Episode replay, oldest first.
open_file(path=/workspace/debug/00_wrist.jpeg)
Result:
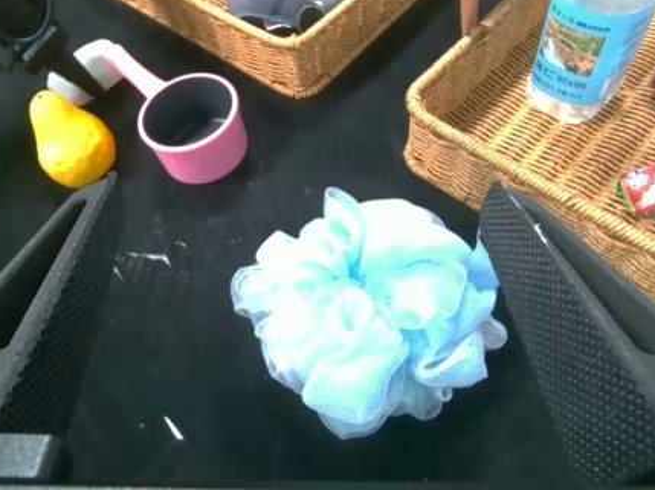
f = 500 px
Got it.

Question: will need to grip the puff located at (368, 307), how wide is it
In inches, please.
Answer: Around 5.0 inches, I'd say.

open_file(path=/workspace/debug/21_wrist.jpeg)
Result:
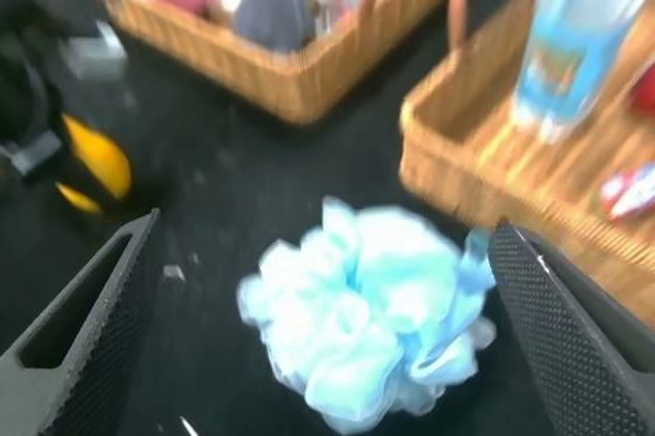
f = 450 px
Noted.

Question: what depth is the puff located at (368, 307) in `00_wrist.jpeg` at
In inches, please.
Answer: Around 10.1 inches.

